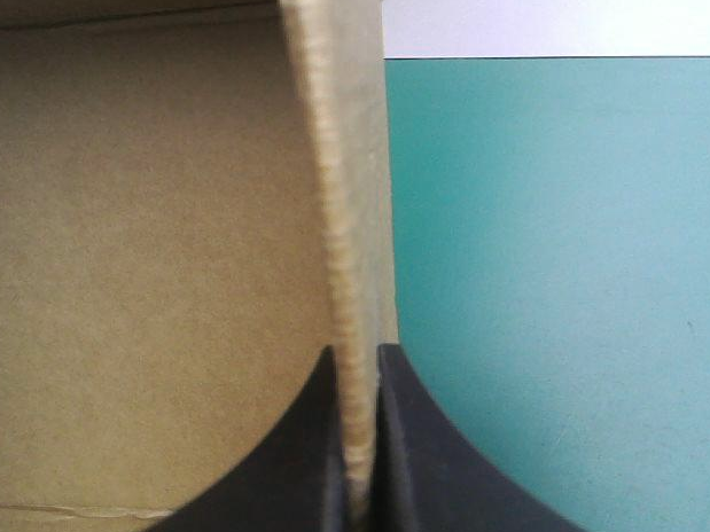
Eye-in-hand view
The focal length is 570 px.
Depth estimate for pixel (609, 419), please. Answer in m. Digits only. 0.35
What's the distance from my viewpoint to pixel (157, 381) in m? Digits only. 0.21
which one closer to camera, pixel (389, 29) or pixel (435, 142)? pixel (435, 142)
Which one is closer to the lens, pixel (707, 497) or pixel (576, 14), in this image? pixel (707, 497)
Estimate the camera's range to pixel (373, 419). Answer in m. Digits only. 0.10
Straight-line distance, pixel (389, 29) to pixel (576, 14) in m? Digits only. 0.17
